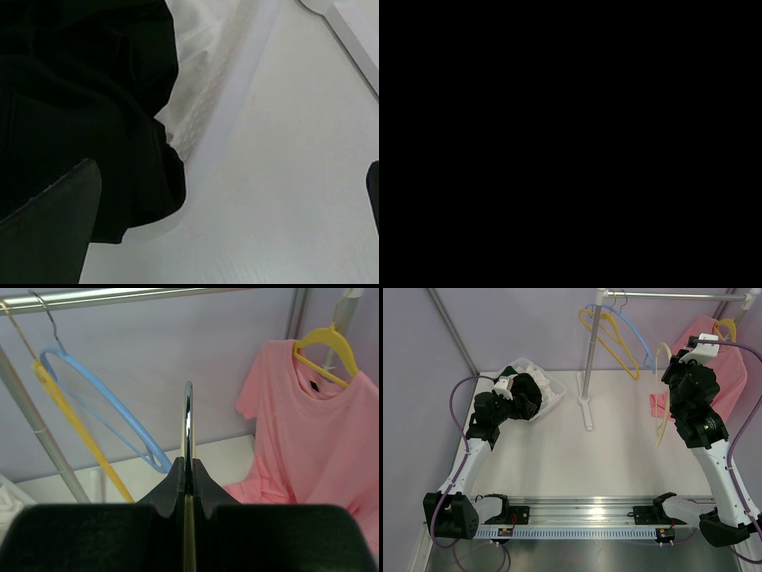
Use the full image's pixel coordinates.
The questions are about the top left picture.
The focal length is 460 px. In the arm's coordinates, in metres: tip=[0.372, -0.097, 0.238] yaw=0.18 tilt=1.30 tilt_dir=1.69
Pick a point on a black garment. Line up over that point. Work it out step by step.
Black garment: pixel (6, 40)
Going straight down, the gripper lands at: (174, 260)
Offset right in the image ≈ -0.109 m
Offset up in the image ≈ 0.094 m
Image right, in the arm's axes = (cos(yaw), sin(yaw)) = (cos(0.18), sin(0.18)) = (0.984, 0.179)
Image up, in the arm's axes = (-sin(yaw), cos(yaw)) = (-0.179, 0.984)
Move = offset right × image right + offset up × image up = -0.109 × (0.984, 0.179) + 0.094 × (-0.179, 0.984) = (-0.124, 0.073) m
Goal = tip + move = (0.372, -0.097) + (-0.124, 0.073) = (0.248, -0.024) m
Distance to move = √((-0.124)² + 0.073²) = 0.144 m
Lined up already (within 0.02 m)? 0.144 ≥ 0.02, so no
